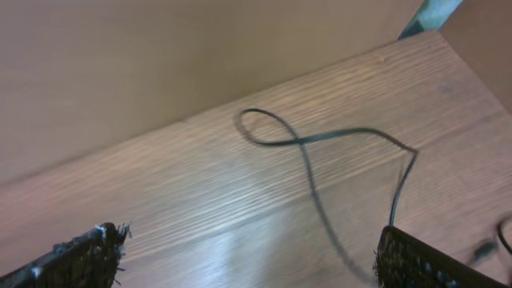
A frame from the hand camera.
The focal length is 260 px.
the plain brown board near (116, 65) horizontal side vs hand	left
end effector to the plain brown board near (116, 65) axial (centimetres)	19.6
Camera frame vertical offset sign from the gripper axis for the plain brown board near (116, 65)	up
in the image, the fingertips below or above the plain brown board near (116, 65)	below
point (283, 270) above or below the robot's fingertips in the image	below
